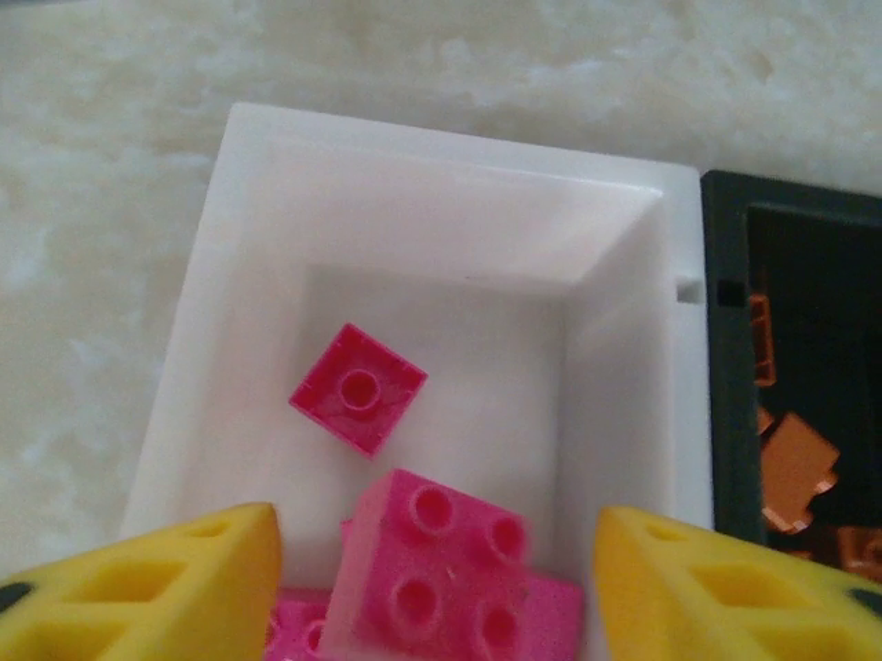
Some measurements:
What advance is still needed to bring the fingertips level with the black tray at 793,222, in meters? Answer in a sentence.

Projected onto the approach axis, the distance from the fingertips to the black tray at 793,222 comes to 0.071 meters.

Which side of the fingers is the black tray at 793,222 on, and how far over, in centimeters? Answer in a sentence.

Laterally, the black tray at 793,222 lies away from the gripper tips by 9.4 centimeters right.

